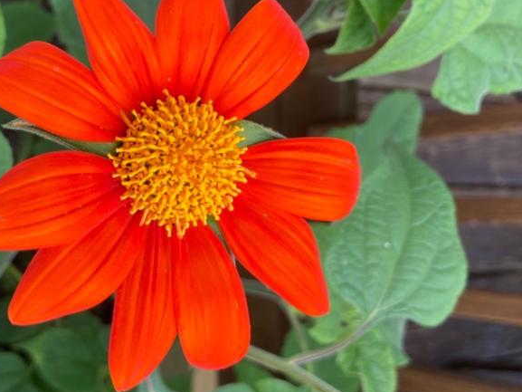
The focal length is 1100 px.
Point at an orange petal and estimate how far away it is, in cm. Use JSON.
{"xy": [144, 313], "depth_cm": 19.2}
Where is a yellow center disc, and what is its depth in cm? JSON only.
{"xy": [180, 163], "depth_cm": 19.4}
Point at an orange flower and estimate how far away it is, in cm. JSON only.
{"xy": [164, 175], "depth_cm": 19.5}
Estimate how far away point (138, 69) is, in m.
0.19
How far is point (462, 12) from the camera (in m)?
0.20
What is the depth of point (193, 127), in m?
0.20
